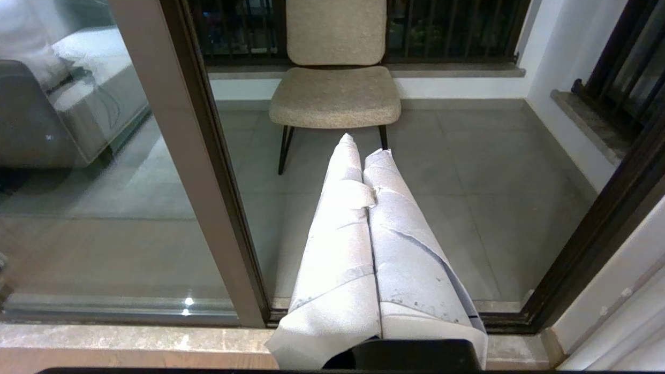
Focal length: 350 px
In this photo, does the point at (59, 315) lie less than 3 m from the point the shot was taken from? (Y/N) Y.
Kindly provide the distance between the point at (346, 114) and the point at (573, 87). (in meters) About 1.20 m.
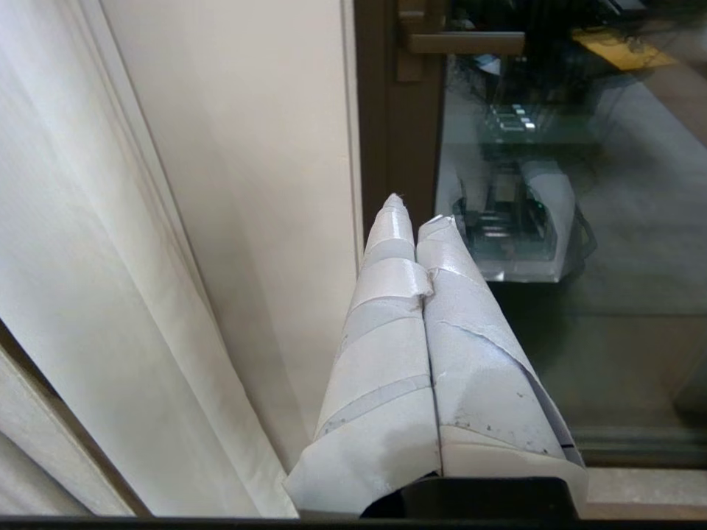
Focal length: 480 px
In this photo, does the point at (192, 336) lie less than 0.3 m from the point the shot was taken from? (Y/N) N.
Kindly provide the distance between the point at (9, 128) and the point at (403, 23). (in meters) About 0.34 m.
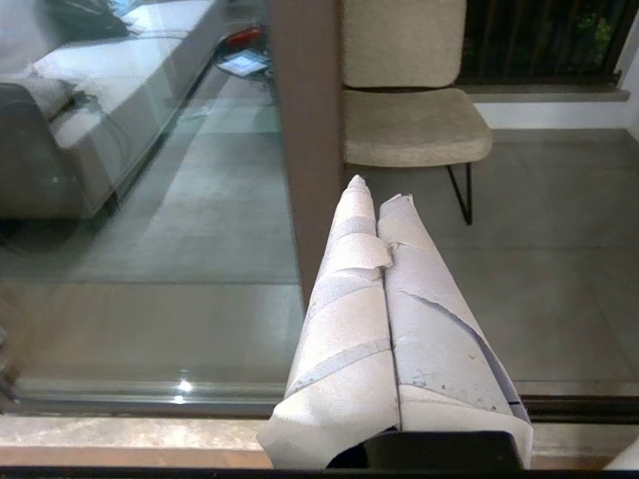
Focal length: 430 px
In this photo, does the point at (211, 229) lie less than 0.5 m from the point the shot was taken from? (Y/N) N.
Kindly provide the distance between the point at (508, 54) and the point at (638, 81). (in meters) About 0.63 m.
